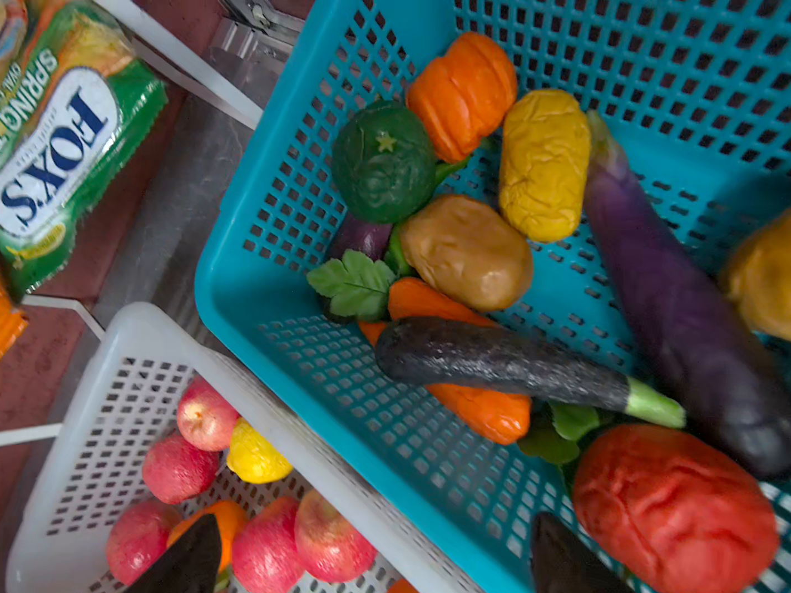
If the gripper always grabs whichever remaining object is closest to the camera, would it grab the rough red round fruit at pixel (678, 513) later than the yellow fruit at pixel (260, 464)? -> No.
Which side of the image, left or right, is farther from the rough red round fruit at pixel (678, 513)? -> Left.
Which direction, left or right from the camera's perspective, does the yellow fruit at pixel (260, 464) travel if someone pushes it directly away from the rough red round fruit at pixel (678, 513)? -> Left.
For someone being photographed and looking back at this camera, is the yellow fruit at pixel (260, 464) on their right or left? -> Right.
